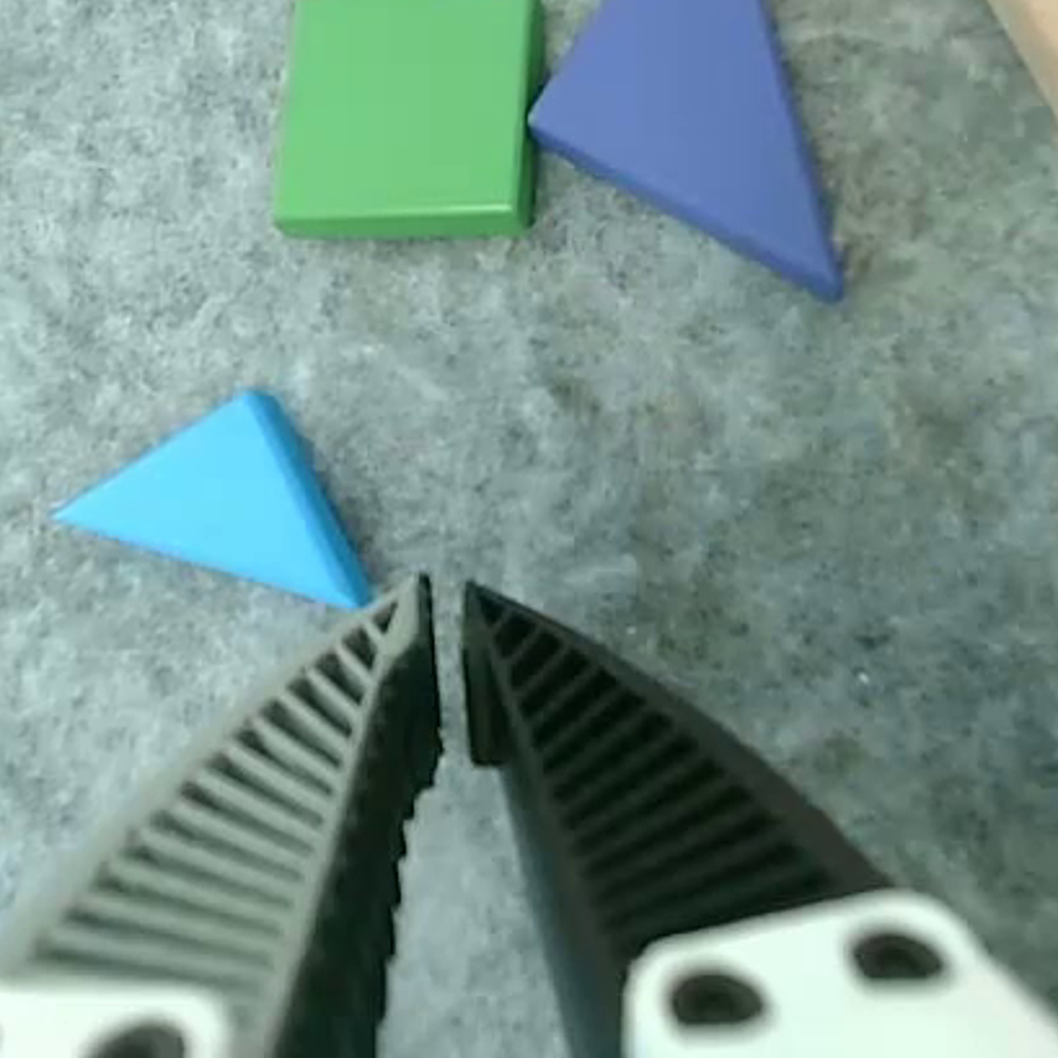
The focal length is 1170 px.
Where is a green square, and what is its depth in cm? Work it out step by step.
Pixel: (404, 107)
Edges: (280, 109), (529, 109)
Size in pixels = 529 - 280 = 249 px
True size ~ 3.5 cm
Depth = focal length * true size / size in pixels = 1170 * 3.5 / 249 = 16.4 cm
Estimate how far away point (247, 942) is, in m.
0.079
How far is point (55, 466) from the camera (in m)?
0.164
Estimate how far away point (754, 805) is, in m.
0.090
